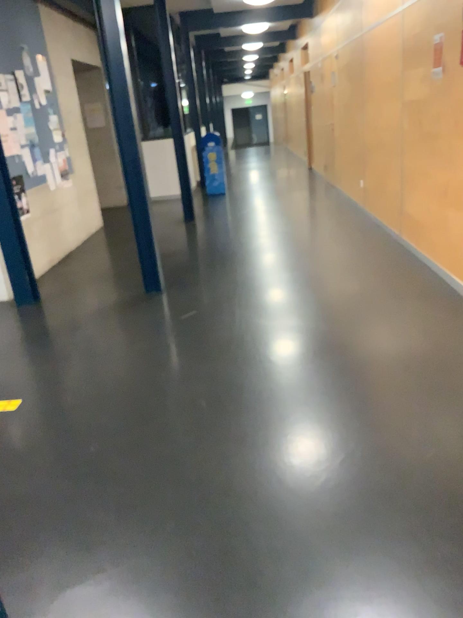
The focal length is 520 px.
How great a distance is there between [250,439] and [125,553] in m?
0.75

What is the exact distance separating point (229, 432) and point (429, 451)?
2.85 ft

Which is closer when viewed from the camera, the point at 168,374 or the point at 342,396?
the point at 342,396

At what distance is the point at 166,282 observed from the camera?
468cm

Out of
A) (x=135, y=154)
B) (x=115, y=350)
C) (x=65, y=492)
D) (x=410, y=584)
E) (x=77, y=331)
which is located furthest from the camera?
(x=135, y=154)

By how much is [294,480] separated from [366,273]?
8.72ft

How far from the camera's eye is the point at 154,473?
218cm

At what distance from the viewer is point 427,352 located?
9.59 ft

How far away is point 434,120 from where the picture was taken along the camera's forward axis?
3990 mm

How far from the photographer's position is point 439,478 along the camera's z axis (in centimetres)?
198

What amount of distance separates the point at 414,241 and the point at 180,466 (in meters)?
3.28

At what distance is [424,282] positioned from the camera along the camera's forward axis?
4027 mm

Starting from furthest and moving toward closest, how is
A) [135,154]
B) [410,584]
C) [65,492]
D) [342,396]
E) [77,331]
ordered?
[135,154] → [77,331] → [342,396] → [65,492] → [410,584]

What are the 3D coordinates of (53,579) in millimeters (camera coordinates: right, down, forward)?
(-592, 924, 1730)

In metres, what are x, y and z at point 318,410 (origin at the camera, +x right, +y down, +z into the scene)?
(0.42, 0.52, 2.50)

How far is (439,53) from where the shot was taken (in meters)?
3.79

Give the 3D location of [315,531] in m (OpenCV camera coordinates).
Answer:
(0.30, 0.79, 1.79)

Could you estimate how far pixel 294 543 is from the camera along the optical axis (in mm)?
1755

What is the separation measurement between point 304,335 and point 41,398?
1.63 m

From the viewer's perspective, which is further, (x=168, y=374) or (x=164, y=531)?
(x=168, y=374)

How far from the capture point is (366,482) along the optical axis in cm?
200

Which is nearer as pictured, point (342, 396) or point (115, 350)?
point (342, 396)

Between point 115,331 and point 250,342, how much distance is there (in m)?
1.05
